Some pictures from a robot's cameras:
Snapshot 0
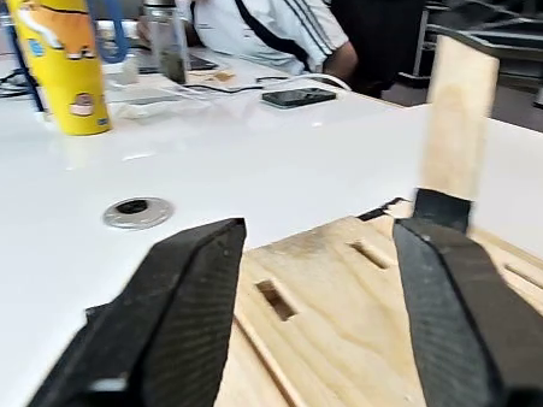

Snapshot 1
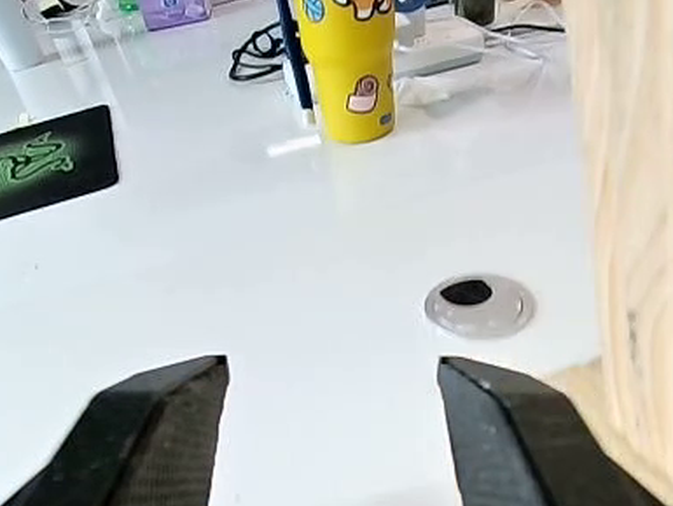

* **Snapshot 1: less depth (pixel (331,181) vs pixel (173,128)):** Pixel (331,181).
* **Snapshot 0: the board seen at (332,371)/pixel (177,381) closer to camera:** Pixel (177,381).
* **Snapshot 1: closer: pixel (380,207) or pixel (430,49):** Pixel (380,207).
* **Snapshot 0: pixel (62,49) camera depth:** 19.6 in.
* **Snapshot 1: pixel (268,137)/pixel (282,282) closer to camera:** Pixel (282,282).
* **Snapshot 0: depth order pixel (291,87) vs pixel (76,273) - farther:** Pixel (291,87).
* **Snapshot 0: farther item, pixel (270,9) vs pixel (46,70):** Pixel (270,9).
